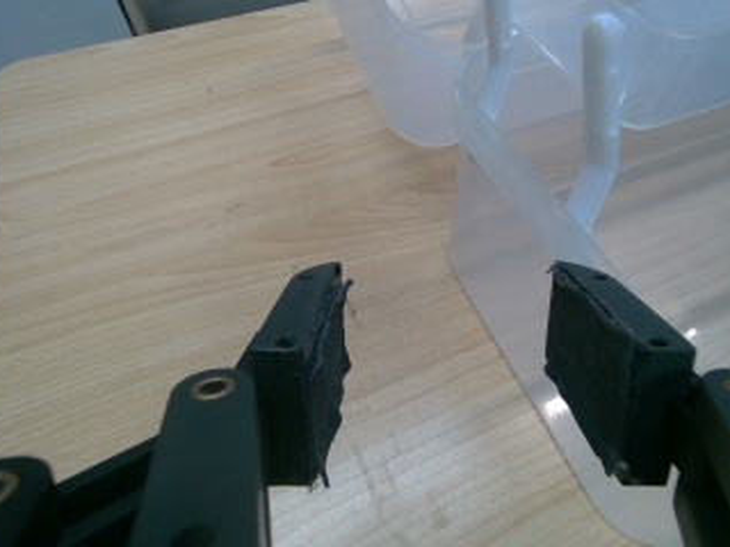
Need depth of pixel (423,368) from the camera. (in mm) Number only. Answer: 229
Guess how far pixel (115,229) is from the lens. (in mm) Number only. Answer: 285
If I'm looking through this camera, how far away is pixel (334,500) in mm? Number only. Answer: 199
